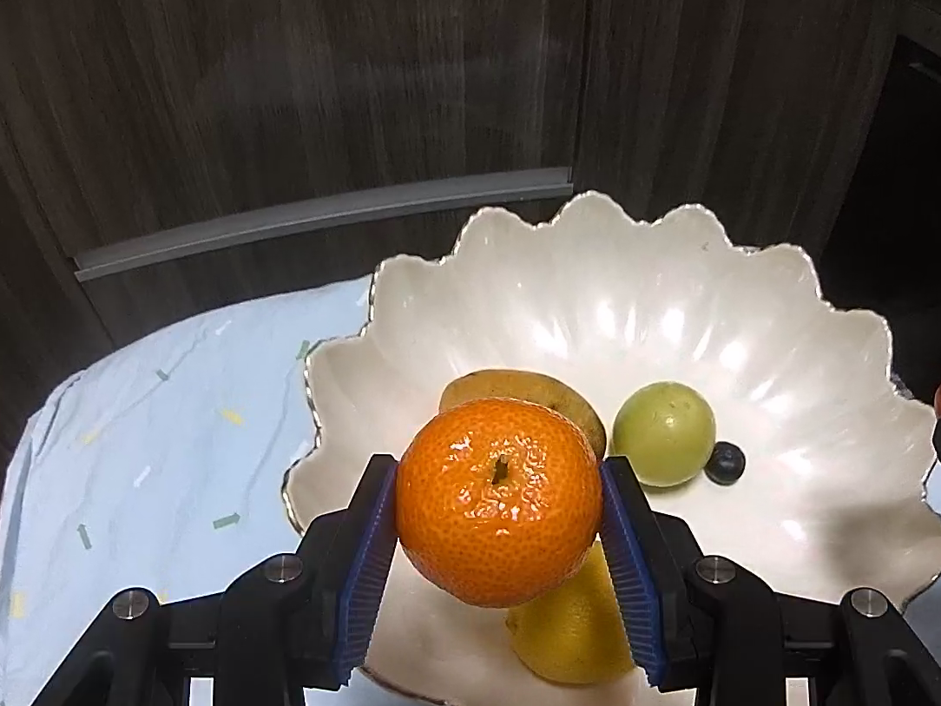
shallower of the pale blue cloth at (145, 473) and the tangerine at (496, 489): the tangerine
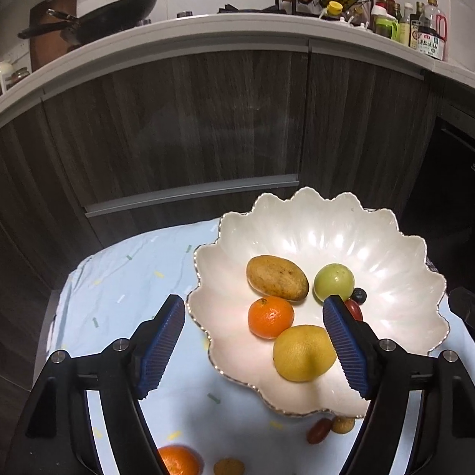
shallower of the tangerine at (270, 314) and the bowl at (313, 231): the tangerine
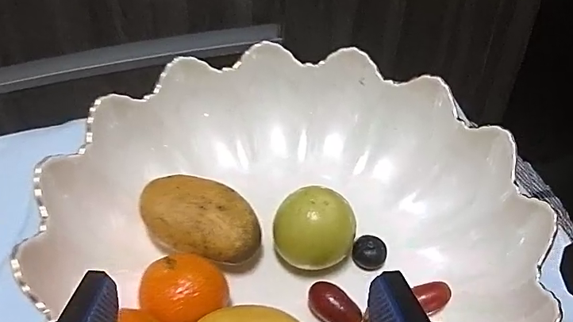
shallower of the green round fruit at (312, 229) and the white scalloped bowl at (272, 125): the green round fruit
